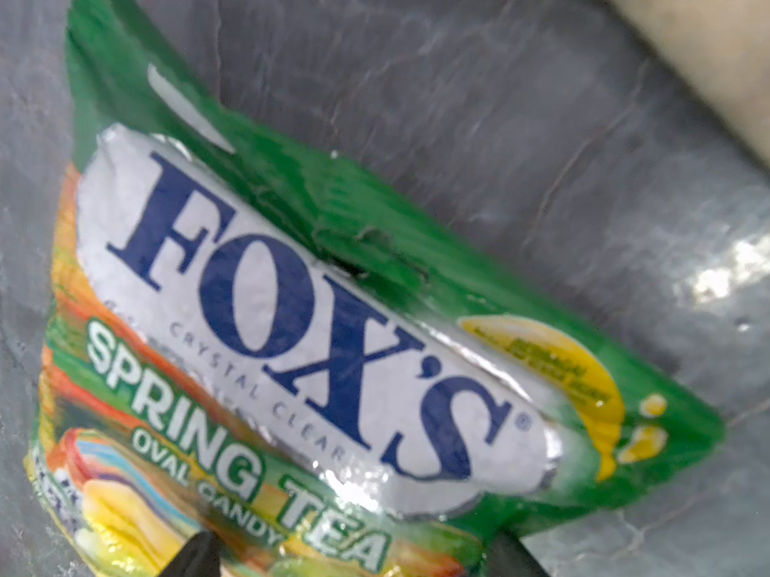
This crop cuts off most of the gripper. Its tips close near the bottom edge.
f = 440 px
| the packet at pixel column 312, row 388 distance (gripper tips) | 0.046 meters |
